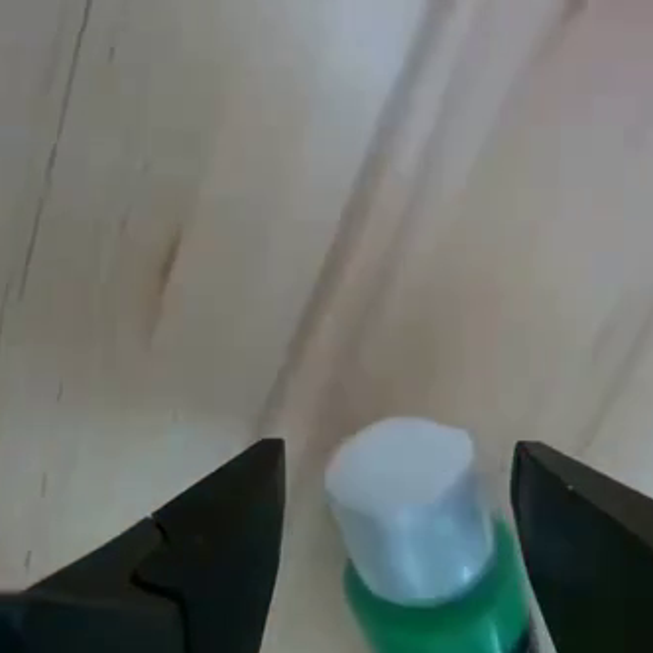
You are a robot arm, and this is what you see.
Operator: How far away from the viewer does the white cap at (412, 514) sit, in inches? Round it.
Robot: roughly 4 in
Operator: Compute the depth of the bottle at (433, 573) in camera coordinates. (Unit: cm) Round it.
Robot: roughly 11 cm
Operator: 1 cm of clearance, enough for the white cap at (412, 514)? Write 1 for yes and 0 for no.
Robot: 0
